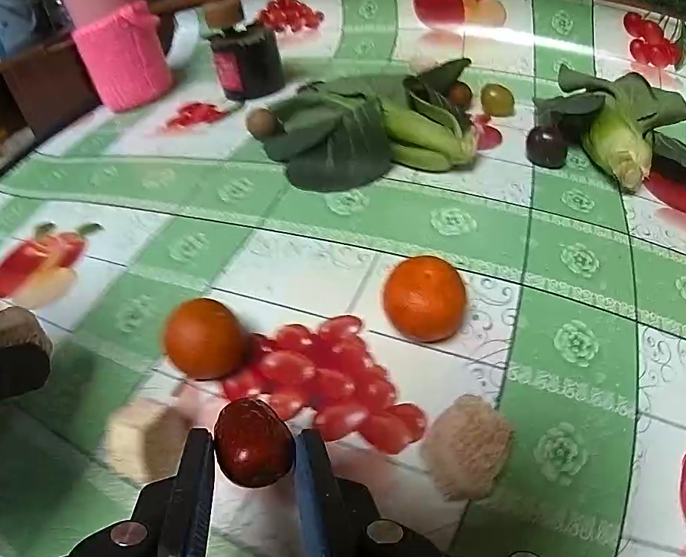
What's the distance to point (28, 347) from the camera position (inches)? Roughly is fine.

The depth is 6 in.

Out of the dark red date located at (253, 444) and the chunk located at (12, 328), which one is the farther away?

The chunk is the farther one.

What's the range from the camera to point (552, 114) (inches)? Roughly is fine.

About 10 in.

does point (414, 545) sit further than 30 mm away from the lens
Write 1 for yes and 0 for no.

1

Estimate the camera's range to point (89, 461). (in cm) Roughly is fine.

Roughly 15 cm from the viewpoint.

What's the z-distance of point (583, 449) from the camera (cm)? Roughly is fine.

Roughly 14 cm from the viewpoint.

